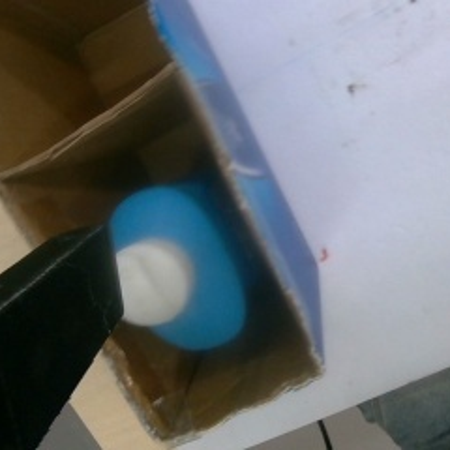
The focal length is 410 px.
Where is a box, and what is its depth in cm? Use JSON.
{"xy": [87, 126], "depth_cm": 17.0}
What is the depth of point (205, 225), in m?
0.182
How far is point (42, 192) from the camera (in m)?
0.202
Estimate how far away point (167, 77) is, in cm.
16.9
